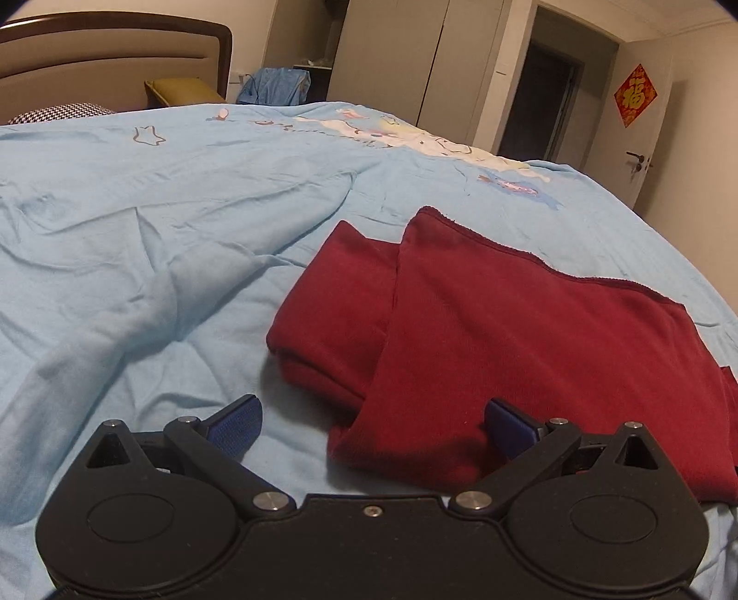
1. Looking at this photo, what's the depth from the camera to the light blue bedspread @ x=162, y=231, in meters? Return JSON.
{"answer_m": 0.214}
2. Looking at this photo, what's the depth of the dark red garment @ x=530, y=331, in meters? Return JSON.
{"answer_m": 0.232}
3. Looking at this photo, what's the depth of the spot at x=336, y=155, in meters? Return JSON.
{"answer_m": 0.581}
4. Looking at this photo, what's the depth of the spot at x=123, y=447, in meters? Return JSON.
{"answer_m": 0.066}
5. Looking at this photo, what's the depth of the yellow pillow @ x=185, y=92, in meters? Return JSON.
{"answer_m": 1.214}
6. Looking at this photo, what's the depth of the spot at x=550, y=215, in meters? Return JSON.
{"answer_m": 0.606}
